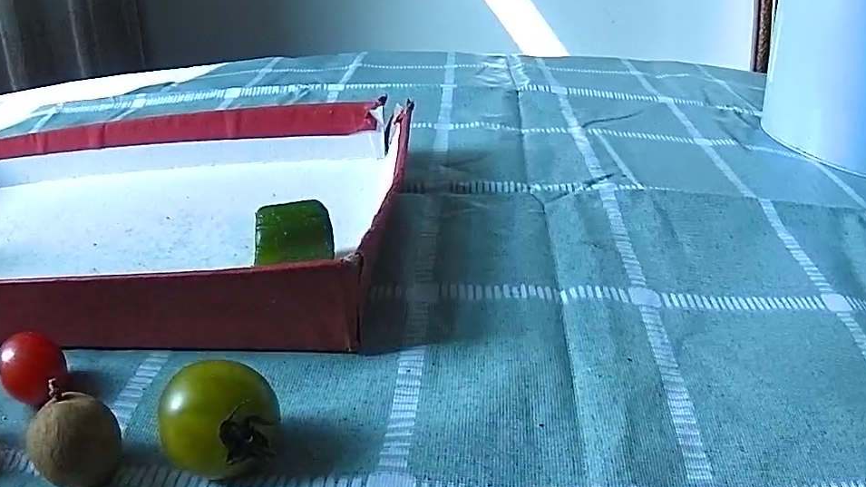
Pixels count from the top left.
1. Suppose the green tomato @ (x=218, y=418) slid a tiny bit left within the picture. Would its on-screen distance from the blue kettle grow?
yes
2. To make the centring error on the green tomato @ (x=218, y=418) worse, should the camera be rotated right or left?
right
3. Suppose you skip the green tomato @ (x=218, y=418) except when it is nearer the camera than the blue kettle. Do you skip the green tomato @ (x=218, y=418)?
no
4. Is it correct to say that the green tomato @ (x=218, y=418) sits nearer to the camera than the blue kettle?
yes
